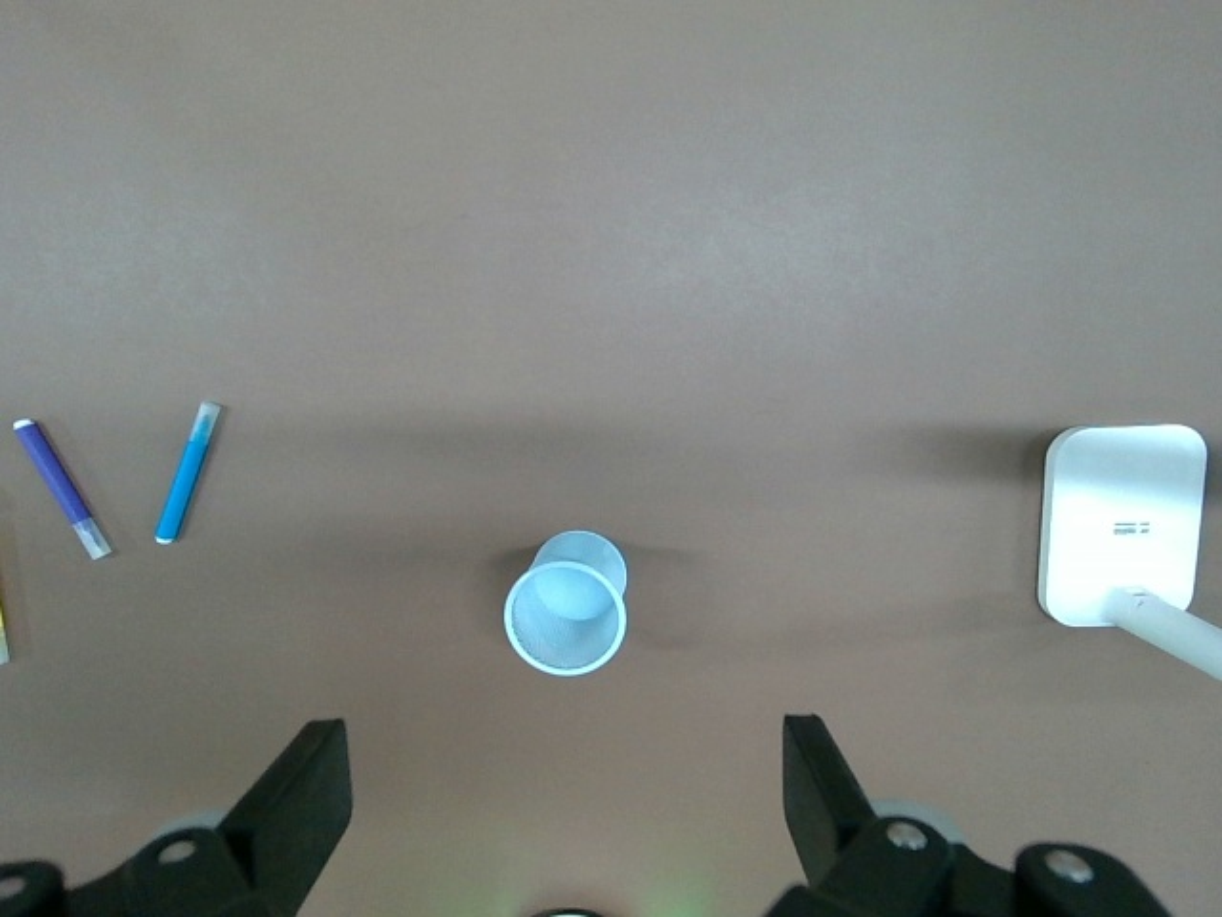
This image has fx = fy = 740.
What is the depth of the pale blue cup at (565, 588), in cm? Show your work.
Actual size ≈ 11.8 cm
Opposite edges: (565, 532), (565, 675)
Size in the image = 675 - 532 = 143 px
Distance = focal length × actual size / size in the image = 740 × 11.8 / 143 = 61.1 cm
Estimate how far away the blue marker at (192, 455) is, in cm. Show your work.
Actual size ≈ 13.1 cm
Opposite edges: (163, 542), (211, 403)
Size in the image = √((211 - 163)² + (542 - 403)²) = 147 px
Distance = focal length × actual size / size in the image = 740 × 13.1 / 147 = 65.9 cm
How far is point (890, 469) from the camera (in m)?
0.61
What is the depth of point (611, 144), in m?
0.57
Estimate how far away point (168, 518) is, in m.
0.63
